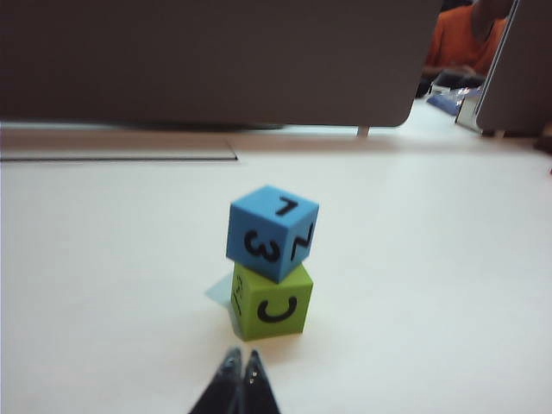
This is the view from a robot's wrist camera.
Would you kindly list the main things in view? Two cubes, a white table, gripper tips, dark panels, part of a person
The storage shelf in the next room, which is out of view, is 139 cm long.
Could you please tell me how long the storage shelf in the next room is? The storage shelf in the next room is 139 cm long.
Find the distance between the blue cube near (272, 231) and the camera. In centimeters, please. 27.5 cm
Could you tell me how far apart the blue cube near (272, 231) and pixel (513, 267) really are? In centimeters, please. 33.3 cm
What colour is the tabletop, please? White
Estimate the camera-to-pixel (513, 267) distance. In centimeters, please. 45.6 cm
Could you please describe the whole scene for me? Two cubes with dark markings are stacked on a white tabletop, with a blue one resting on a green one. The dark tips of a gripper reach in from the bottom edge. Dark panels stand at the back, and part of a person in an orange top can be seen in the gap between them.
